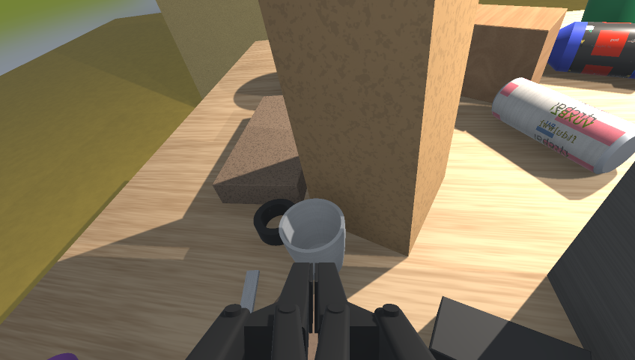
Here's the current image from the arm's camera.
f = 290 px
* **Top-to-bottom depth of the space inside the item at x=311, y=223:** 5.6 cm
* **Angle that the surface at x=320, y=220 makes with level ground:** 83 deg
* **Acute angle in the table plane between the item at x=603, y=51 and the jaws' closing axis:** 35 deg
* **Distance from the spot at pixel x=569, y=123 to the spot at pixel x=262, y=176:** 32.2 cm
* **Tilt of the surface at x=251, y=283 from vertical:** 89 deg
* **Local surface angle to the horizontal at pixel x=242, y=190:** 90 deg
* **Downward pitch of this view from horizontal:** 43 deg
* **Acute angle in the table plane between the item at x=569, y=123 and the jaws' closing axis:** 68 deg
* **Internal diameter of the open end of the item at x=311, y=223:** 4.9 cm
